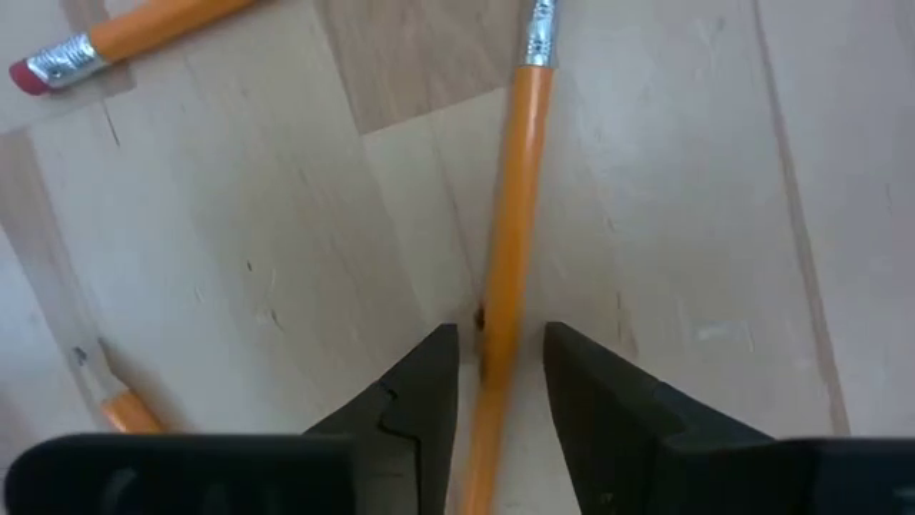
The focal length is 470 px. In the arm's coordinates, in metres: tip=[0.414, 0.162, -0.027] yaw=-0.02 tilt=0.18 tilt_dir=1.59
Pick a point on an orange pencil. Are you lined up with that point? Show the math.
Orange pencil: pixel (532, 86)
Spot straight below the gripper: (506, 340)
Error right in the image ≈ 0.002 m
Error up in the image ≈ 0.053 m
Image right, in the arm's axes = (cos(yaw), sin(yaw)) = (cos(-0.02), sin(-0.02)) = (1.000, -0.020)
Image up, in the arm's axes = (-sin(yaw), cos(yaw)) = (0.020, 1.000)
Move = error right × image right + error up × image up = 0.002 × (1.000, -0.020) + 0.053 × (0.020, 1.000) = (0.003, 0.053) m
New position = tip + move = (0.414, 0.162) + (0.003, 0.053) = (0.417, 0.215) m
Distance to move = √(0.003² + 0.053²) = 0.053 m
Lined up (within 0.02 m)? 0.053 ≥ 0.02, so no
